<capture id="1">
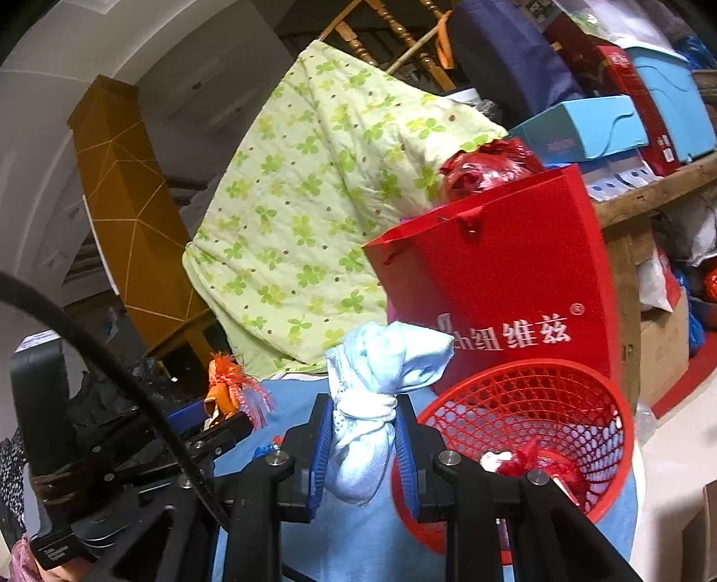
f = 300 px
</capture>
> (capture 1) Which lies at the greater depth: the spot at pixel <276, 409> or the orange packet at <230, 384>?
spot at pixel <276, 409>
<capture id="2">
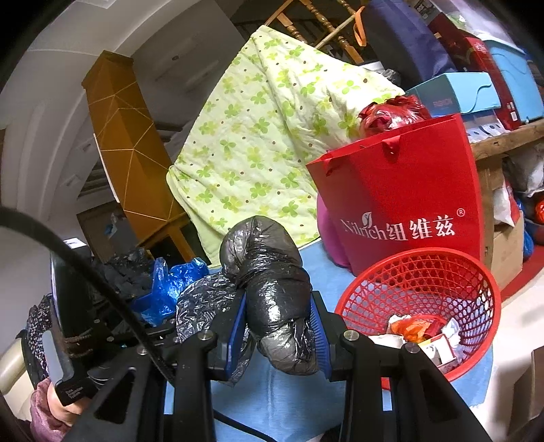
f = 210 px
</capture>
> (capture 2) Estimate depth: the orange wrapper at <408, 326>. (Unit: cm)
23.5
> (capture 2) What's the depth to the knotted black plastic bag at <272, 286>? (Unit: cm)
11.7
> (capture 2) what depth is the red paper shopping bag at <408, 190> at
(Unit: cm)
25.8
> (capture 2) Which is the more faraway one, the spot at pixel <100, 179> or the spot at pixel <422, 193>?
spot at pixel <100, 179>
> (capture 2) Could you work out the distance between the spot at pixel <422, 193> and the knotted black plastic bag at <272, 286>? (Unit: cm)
26.7
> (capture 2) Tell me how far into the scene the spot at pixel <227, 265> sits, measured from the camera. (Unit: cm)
14.5
